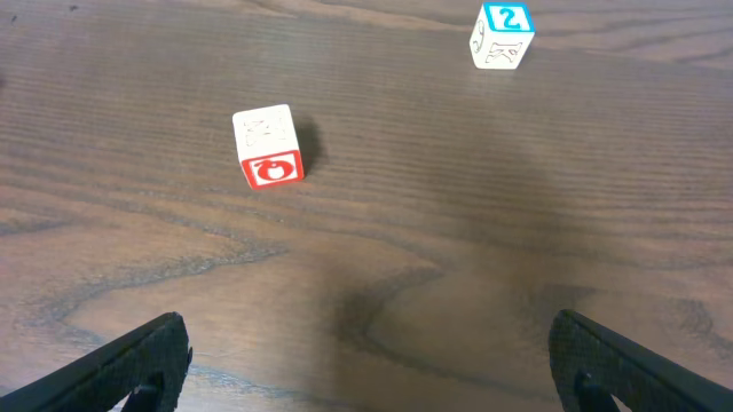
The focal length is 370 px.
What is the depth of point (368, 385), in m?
0.163
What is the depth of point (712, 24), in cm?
29.1
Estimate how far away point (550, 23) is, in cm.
28.3
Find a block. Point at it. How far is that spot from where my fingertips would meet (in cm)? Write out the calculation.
Where the fingertips would meet: pixel (362, 340), depth: about 9.5 cm
Block: pixel (502, 34), depth: about 23.2 cm
Ahead = object depth - fingertip depth = 23.2 - 9.5 = 13.7 cm
Right of the fingertips: about 8.8 cm
Down from the fingertips: about -14.2 cm
Straight-line distance = sqrt(ahead^2 + right^2 + down^2) = sqrt(13.7^2 + 8.8^2 + (-14.2)^2) = 21.6 cm
